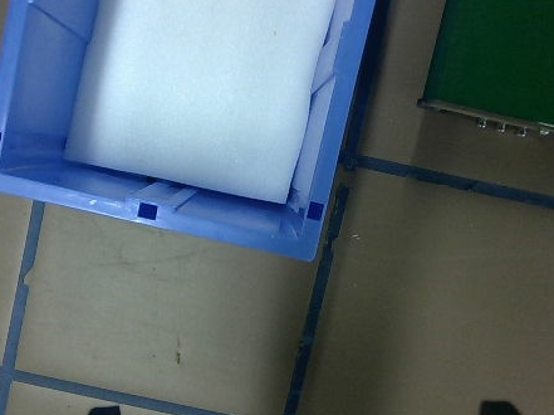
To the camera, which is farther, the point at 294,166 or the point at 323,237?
the point at 323,237

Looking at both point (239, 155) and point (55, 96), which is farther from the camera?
point (239, 155)

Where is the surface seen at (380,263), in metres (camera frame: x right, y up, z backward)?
(0.084, -0.045, -0.477)

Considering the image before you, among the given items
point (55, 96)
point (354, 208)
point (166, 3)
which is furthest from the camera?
point (354, 208)

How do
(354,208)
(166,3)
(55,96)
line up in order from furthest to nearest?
(354,208)
(166,3)
(55,96)

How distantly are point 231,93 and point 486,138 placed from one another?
20.6cm

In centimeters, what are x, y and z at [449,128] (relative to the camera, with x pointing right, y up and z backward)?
(13.7, 6.2, -46.8)

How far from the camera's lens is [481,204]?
475 mm

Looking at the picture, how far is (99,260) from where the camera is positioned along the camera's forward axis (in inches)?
18.40

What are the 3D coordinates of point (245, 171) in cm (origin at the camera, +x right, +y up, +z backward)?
(-2.4, 2.7, -43.5)

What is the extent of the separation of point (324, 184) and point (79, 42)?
210 mm

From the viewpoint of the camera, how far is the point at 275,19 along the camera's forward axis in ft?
1.40

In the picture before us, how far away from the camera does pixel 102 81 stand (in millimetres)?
424

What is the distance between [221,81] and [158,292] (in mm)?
177

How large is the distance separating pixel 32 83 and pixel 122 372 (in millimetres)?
251

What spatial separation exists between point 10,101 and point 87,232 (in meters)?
0.16

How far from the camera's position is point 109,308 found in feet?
1.55

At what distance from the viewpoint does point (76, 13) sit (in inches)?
15.06

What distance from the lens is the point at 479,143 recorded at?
47.0cm

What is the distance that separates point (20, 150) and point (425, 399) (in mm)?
368

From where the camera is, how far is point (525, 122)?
0.40 m

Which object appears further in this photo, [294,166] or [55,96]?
[294,166]

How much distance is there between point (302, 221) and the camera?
1.100 ft
